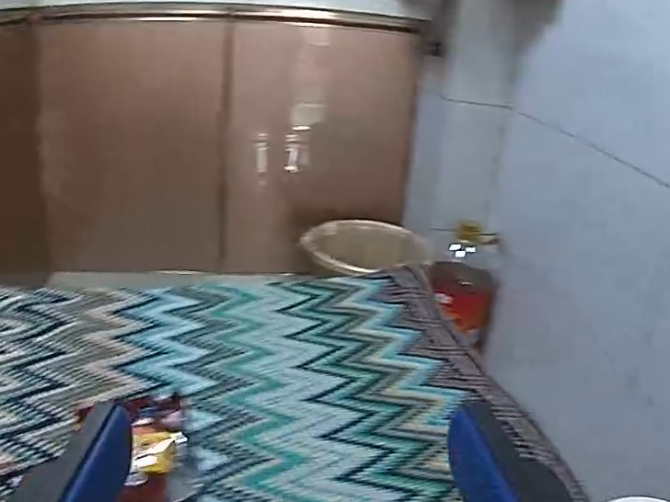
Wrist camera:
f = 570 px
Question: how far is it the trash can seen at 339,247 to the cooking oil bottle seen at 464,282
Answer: 295mm

